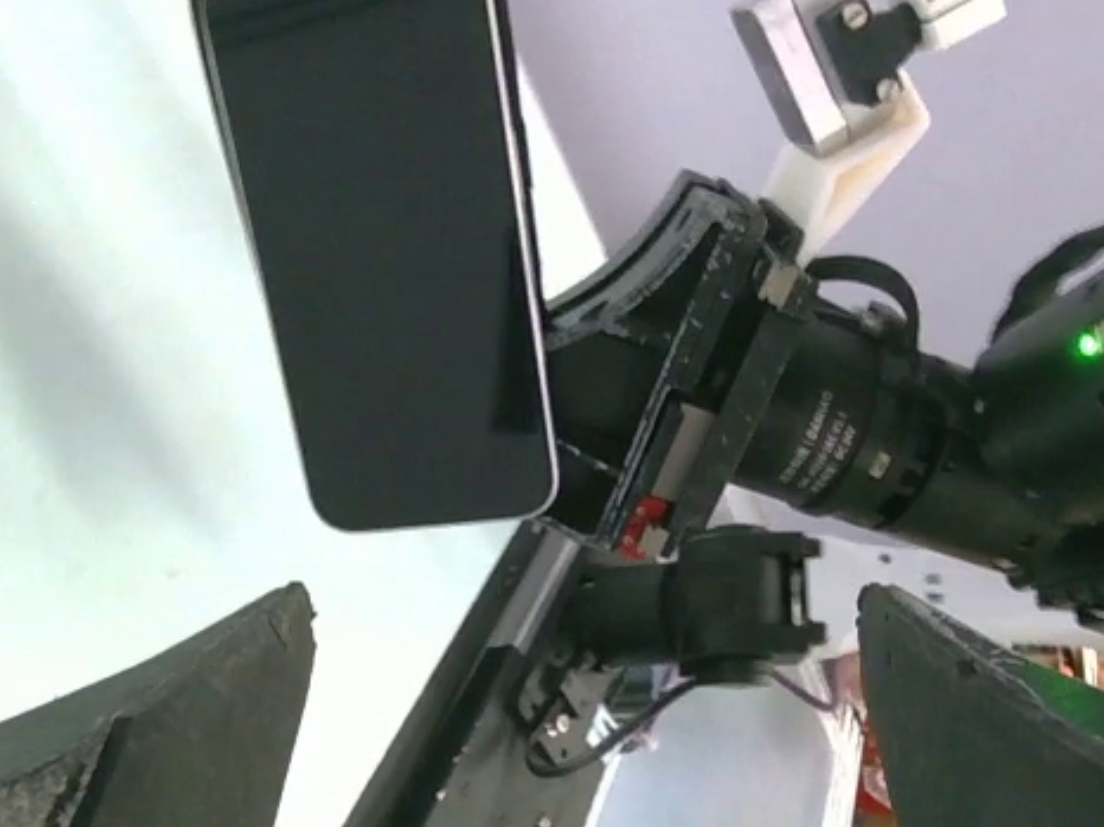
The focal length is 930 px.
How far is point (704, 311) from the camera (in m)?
0.231
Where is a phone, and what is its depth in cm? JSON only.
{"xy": [356, 39], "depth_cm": 21.7}
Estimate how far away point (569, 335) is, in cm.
24.5
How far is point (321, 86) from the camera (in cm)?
22.2
